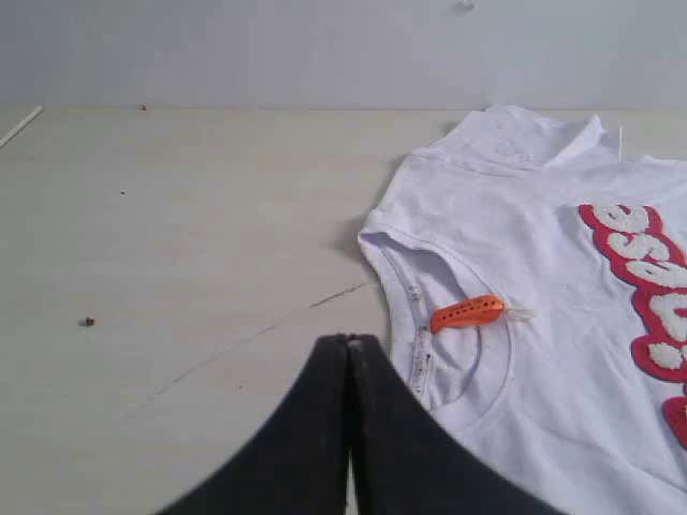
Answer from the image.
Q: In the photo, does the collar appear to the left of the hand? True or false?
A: false
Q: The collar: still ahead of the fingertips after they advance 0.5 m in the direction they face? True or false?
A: false
